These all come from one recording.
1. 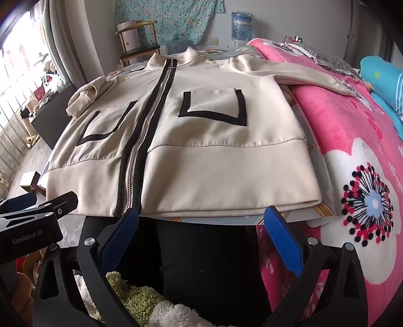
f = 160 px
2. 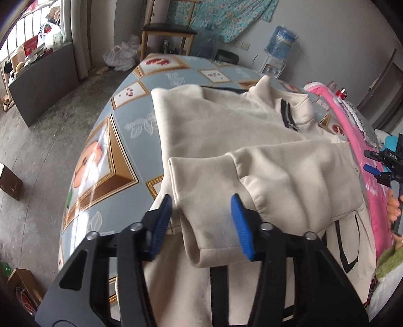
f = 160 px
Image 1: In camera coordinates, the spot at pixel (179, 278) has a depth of seventeen centimetres.
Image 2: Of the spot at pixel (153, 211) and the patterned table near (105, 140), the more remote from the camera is the patterned table near (105, 140).
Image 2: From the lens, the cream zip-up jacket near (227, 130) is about twenty-one centimetres away.
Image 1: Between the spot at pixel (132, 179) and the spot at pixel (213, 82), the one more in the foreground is the spot at pixel (132, 179).
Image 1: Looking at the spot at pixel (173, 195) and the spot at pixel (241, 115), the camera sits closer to the spot at pixel (173, 195).
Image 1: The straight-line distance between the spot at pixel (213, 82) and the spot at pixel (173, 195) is twenty-eight centimetres.
